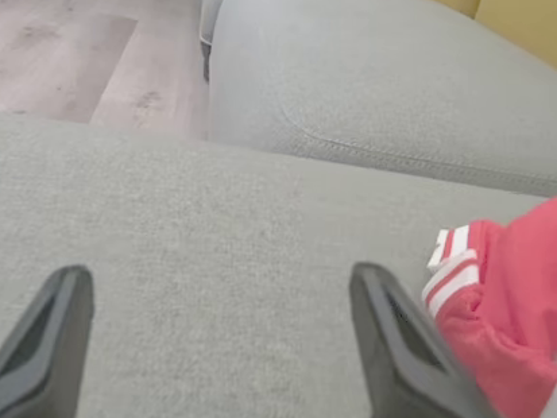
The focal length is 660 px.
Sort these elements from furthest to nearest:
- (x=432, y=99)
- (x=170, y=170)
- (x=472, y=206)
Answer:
(x=432, y=99) → (x=472, y=206) → (x=170, y=170)

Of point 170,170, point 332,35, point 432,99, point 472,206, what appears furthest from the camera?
point 332,35

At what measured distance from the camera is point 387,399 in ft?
0.28

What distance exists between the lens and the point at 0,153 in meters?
0.38

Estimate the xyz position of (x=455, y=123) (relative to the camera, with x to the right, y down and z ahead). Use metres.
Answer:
(0.187, -0.091, 0.726)

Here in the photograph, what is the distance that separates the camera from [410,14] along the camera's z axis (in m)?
1.25

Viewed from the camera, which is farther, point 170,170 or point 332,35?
point 332,35

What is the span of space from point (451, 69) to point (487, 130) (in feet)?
0.62

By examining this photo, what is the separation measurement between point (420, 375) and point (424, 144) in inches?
24.38

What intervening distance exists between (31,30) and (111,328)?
6.439ft

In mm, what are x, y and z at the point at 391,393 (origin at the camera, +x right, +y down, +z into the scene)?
(14, 23, 85)

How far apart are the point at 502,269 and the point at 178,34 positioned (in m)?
2.18

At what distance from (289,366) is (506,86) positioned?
2.289ft

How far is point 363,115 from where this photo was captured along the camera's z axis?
701 millimetres

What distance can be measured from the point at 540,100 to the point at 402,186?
0.50m

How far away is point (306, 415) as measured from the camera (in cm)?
23.5

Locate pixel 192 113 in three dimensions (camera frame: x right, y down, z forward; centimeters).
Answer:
(-21.3, -23.5, 163.0)

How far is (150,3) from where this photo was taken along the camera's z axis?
8.745 feet

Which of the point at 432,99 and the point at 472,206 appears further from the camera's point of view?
the point at 432,99

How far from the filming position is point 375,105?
718 mm

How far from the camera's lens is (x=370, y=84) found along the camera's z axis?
769mm

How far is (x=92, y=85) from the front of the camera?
5.449ft
